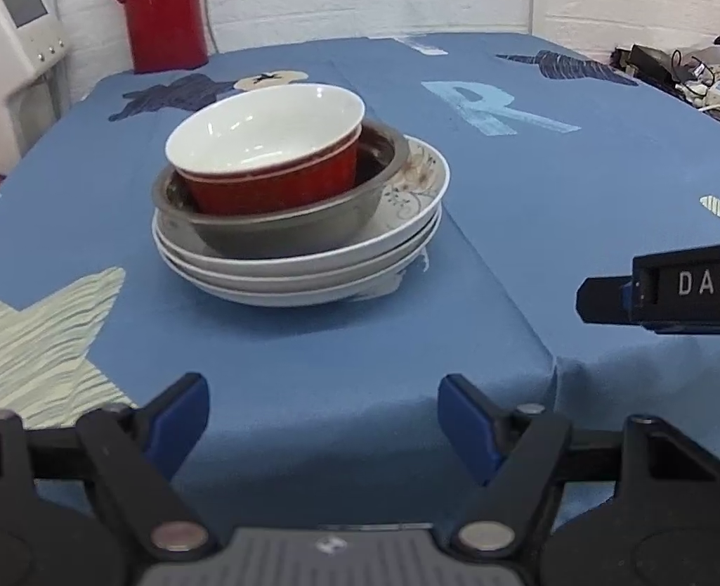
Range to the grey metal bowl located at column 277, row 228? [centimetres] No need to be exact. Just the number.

25

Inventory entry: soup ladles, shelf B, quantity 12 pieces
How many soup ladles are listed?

The entry lists 12 pieces.

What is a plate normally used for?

A plate is normally used for serving and eating food.

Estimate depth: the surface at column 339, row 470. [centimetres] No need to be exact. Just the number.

24

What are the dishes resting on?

They are resting on a table covered with a blue patterned cloth.

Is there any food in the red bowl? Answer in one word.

No

